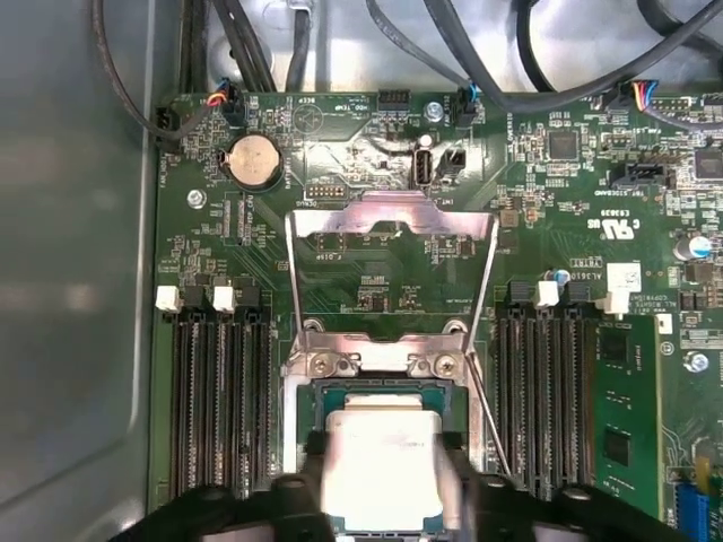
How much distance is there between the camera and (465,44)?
0.139 metres

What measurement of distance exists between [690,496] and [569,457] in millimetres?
44

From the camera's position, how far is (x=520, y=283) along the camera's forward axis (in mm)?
162

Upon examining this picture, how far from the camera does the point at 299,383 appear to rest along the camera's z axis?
0.560 ft

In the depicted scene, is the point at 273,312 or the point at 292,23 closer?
the point at 273,312

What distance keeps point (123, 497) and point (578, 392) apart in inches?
6.74

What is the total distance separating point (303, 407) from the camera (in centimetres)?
17.0

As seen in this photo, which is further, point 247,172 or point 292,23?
point 292,23

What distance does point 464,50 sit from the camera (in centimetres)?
14.0

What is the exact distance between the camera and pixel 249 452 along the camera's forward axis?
17.0cm

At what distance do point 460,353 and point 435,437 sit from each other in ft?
0.104

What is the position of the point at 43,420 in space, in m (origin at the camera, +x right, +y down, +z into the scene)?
(-0.085, 0.039, 0.120)

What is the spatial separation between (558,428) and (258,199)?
0.476 feet

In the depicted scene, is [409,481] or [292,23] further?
[292,23]

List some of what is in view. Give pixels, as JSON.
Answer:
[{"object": "cpu cover", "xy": [390, 216]}]

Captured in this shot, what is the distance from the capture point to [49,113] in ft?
0.397

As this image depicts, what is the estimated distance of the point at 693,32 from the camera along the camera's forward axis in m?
0.163

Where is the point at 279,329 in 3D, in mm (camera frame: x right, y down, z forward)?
(-31, 21, 174)
